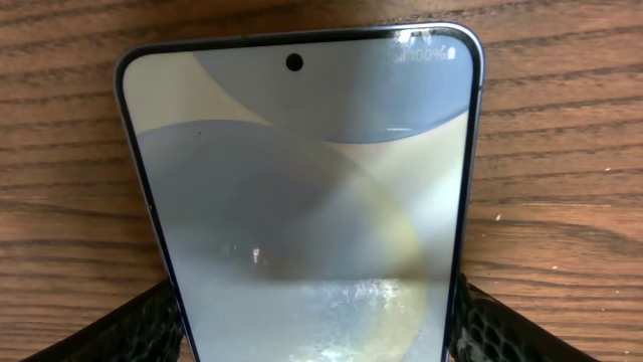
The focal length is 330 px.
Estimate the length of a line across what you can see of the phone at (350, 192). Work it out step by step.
Physical size ≈ 7.7 cm
Opposite edges: (144, 192), (467, 192)
Size in pixels = 467 − 144 = 323 px
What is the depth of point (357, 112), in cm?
6.9
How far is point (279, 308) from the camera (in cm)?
9.0
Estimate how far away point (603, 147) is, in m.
0.081
